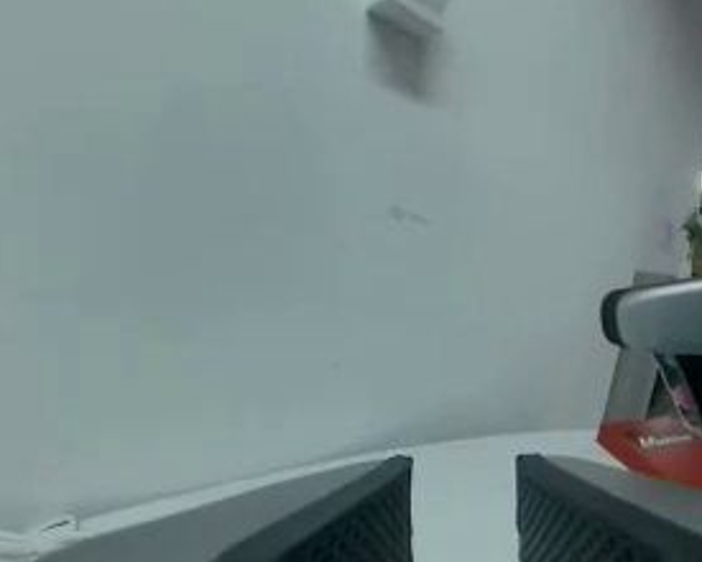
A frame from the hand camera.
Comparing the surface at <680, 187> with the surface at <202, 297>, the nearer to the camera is the surface at <202, 297>.
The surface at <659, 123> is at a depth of 911 mm.
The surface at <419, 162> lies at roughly 471 mm from the camera.
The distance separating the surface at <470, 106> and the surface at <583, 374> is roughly 774 mm.
